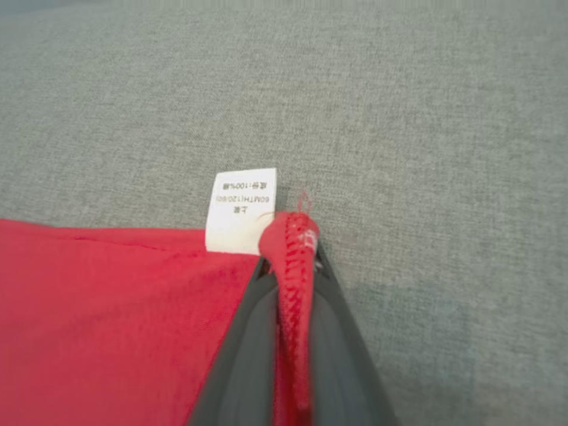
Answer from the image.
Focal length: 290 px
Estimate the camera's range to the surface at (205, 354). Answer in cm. 9.5 cm
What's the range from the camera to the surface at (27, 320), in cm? 11.1 cm
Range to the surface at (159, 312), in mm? 103 mm
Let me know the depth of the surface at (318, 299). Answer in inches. 2.8 in
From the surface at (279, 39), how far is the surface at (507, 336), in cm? 16.4 cm
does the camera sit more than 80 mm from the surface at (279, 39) yes
